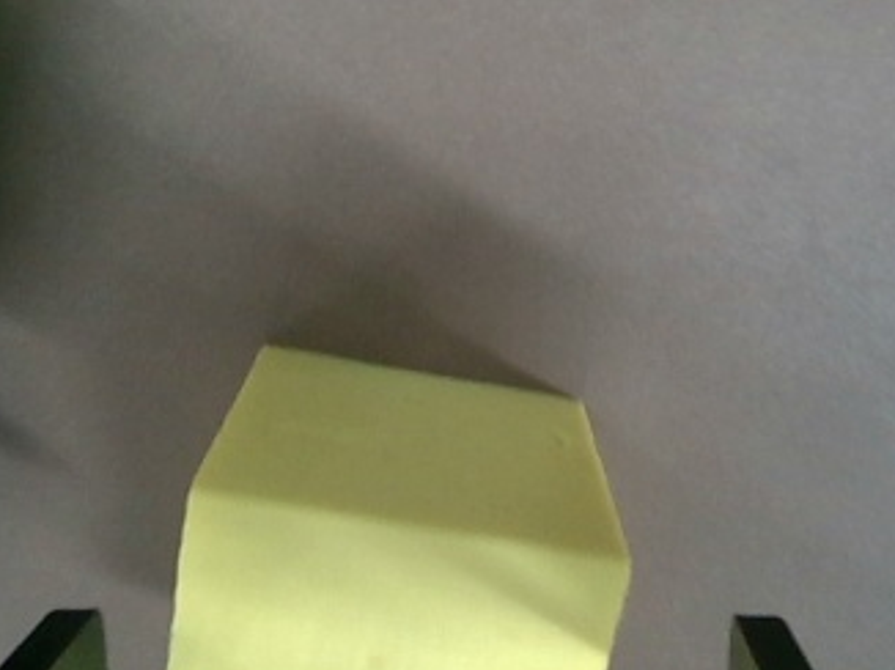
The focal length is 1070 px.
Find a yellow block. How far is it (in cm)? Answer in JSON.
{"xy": [404, 575], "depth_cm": 14.7}
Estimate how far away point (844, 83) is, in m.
0.190
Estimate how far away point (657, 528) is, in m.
0.213
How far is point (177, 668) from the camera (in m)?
0.149
